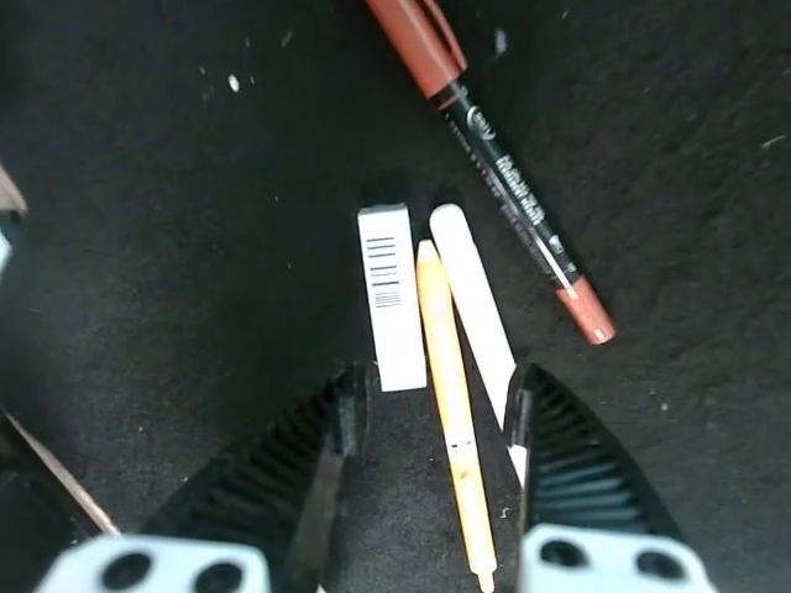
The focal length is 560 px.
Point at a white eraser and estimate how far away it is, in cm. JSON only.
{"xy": [389, 297], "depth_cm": 18.9}
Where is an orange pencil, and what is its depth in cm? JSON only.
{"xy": [448, 395], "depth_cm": 20.2}
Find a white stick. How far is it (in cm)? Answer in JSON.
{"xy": [476, 309], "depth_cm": 19.4}
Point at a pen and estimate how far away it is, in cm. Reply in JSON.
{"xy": [494, 161], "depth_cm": 17.9}
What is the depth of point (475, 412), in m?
0.212
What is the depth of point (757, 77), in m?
0.186
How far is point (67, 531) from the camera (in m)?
0.217
